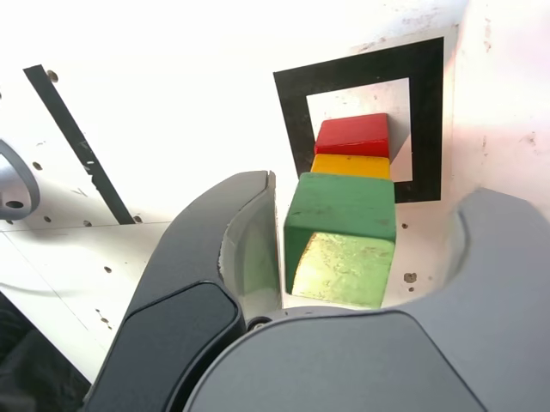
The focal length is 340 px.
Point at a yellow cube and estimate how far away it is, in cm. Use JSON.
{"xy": [363, 166], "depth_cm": 17.4}
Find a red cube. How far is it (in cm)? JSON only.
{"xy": [359, 135], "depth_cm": 18.9}
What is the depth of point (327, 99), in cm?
21.1
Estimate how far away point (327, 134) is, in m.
0.200
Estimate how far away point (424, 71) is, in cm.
18.9
